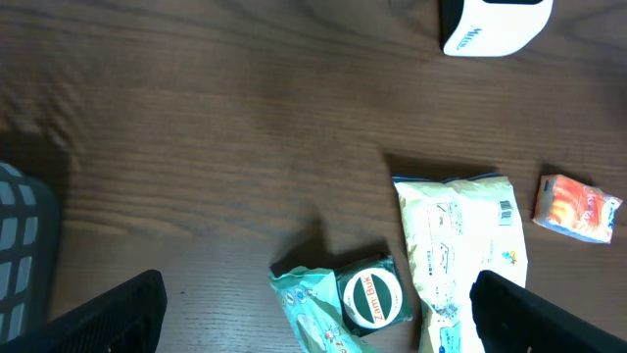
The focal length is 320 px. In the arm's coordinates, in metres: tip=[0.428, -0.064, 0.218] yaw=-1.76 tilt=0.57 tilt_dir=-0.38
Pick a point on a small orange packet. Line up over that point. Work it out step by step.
Small orange packet: at (575, 210)
Where the gripper would land: (287, 235)
Error right in the image ≈ 0.284 m
Error up in the image ≈ 0.026 m
Image right, in the arm's axes = (cos(yaw), sin(yaw)) = (cos(-1.76), sin(-1.76)) = (-0.188, -0.982)
Image up, in the arm's axes = (-sin(yaw), cos(yaw)) = (0.982, -0.188)
Move = error right · image right + error up · image up = 0.284 · (-0.188, -0.982) + 0.026 · (0.982, -0.188) = (-0.028, -0.284) m
Goal = tip + move = (0.428, -0.064) + (-0.028, -0.284) = (0.400, -0.348) m
Distance to move = √((-0.028)² + (-0.284)²) = 0.285 m
Lined up before moving (within 0.02 m)? 0.285 ≥ 0.02, so no
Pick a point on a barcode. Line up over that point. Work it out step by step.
Barcode: at (506, 206)
Where the gripper would land: (287, 235)
Error right in the image ≈ 0.200 m
Error up in the image ≈ 0.029 m
Image right, in the arm's axes = (cos(yaw), sin(yaw)) = (cos(-1.76), sin(-1.76)) = (-0.188, -0.982)
Image up, in the arm's axes = (-sin(yaw), cos(yaw)) = (0.982, -0.188)
Move = error right · image right + error up · image up = 0.200 · (-0.188, -0.982) + 0.029 · (0.982, -0.188) = (-0.009, -0.202) m
Goal = tip + move = (0.428, -0.064) + (-0.009, -0.202) = (0.419, -0.266) m
Distance to move = √((-0.009)² + (-0.202)²) = 0.202 m
Lined up before moving (within 0.02 m)? 0.202 ≥ 0.02, so no
